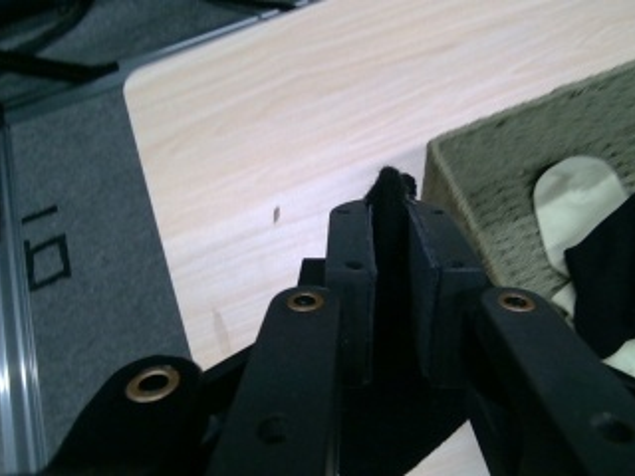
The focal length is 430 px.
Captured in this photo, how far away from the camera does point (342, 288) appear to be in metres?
0.085

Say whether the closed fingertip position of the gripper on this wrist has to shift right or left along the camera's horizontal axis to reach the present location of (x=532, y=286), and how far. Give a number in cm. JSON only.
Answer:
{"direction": "right", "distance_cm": 16.0}

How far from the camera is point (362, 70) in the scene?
0.437 metres

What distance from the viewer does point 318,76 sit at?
44.2 centimetres

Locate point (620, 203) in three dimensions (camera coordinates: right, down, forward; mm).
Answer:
(260, -30, 346)

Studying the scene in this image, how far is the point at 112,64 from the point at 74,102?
0.490 feet

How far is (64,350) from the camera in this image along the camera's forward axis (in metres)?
1.051

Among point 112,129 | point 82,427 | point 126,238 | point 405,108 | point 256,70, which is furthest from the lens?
point 112,129

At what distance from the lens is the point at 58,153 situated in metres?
1.218

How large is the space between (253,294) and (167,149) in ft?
0.576

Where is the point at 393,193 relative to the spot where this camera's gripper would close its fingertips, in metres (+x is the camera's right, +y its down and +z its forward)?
(0.000, -0.018, 0.001)

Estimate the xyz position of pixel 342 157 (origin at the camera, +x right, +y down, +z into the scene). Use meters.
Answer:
(0.025, -0.077, 0.412)

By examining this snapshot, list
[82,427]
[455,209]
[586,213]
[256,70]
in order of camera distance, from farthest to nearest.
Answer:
[256,70], [586,213], [455,209], [82,427]

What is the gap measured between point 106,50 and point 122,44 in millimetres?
49

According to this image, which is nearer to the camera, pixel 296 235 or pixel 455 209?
pixel 455 209

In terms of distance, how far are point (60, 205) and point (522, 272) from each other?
3.855ft

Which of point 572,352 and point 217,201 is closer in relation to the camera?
point 572,352

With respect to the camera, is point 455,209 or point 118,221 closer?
point 455,209

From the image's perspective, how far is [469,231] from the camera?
0.850 ft

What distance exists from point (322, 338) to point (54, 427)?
1.176 metres

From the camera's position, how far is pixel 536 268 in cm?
34.9

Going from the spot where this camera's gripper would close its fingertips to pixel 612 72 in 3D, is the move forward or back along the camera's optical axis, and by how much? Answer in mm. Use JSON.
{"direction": "forward", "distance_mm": 161}

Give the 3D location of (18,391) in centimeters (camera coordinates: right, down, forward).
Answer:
(-67.6, 35.0, 103.5)

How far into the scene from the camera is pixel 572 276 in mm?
322

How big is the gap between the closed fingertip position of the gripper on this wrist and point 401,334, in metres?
0.019

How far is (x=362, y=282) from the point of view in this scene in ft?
0.275

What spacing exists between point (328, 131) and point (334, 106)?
29 millimetres
